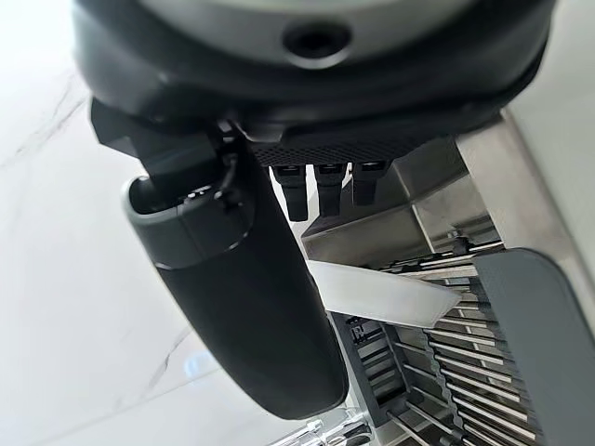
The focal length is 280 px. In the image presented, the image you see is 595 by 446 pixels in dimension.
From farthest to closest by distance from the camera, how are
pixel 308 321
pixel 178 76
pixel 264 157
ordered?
pixel 264 157, pixel 308 321, pixel 178 76

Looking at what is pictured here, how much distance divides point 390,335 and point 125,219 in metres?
0.471

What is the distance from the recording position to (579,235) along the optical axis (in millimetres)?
74

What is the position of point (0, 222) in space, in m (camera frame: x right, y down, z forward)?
(-0.485, -0.019, 0.452)

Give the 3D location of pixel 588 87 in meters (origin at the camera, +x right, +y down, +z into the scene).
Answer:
(0.069, -0.035, 0.064)

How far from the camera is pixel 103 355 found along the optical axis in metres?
0.448

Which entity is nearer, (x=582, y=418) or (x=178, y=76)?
(x=178, y=76)

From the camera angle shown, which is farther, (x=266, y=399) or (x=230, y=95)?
(x=266, y=399)

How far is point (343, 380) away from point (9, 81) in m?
0.753

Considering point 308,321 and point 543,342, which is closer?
point 308,321

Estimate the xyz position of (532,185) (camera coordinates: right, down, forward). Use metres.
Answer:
(0.068, -0.014, 0.081)

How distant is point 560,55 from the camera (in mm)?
67

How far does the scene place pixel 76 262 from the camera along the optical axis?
46.4 centimetres

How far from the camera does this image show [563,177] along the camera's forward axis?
73 millimetres

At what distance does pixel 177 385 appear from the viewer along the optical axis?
45.8 centimetres

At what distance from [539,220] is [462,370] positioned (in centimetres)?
27.0

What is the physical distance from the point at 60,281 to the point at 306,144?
1.835 ft

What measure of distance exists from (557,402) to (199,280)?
0.114 meters

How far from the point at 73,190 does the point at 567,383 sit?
62.7 cm

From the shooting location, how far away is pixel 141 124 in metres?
0.050

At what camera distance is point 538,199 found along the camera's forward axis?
0.264 ft

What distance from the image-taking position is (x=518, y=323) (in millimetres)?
92

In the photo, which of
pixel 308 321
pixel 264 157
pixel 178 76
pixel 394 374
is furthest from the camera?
pixel 394 374
